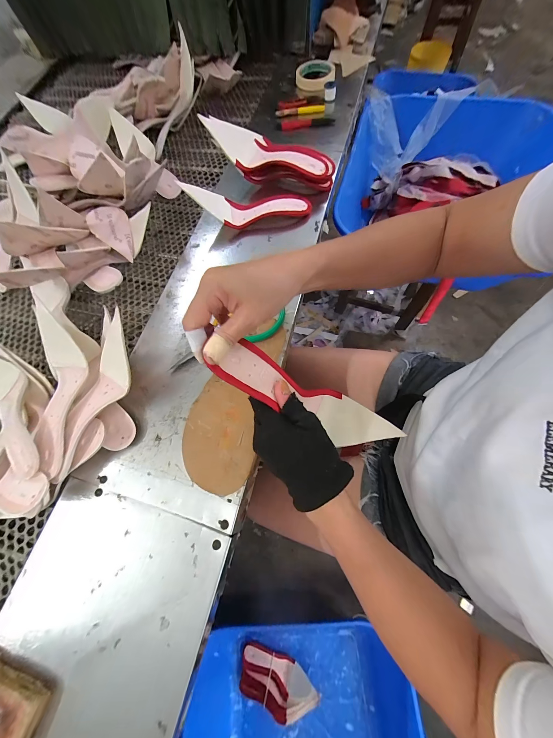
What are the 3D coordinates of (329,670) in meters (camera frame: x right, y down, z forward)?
(0.162, 0.926, 0.753)

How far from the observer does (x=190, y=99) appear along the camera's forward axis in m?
0.572

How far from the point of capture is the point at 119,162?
474 mm

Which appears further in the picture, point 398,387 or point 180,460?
point 398,387

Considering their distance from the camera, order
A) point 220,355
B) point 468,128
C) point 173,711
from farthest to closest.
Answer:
1. point 468,128
2. point 173,711
3. point 220,355

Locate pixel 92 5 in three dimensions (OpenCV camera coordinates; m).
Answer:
(-0.472, -0.929, 0.628)

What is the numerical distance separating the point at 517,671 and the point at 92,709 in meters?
0.383

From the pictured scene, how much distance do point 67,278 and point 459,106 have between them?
1.067 metres

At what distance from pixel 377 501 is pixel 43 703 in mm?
438

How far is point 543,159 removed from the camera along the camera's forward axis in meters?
0.723

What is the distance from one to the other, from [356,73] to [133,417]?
0.918 metres

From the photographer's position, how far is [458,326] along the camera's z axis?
1107mm

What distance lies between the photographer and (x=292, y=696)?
0.688 m

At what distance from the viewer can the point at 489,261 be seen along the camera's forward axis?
0.805 ft

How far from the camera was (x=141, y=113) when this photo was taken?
60.5cm

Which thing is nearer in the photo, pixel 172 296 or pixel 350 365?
pixel 172 296

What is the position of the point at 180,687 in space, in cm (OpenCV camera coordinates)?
(-9.8, 32.8, 25.3)

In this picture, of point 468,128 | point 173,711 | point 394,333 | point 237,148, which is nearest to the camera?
point 173,711

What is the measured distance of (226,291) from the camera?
0.203 metres

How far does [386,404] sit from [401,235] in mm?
282

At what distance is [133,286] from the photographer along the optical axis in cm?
46.1

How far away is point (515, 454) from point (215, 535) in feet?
1.008
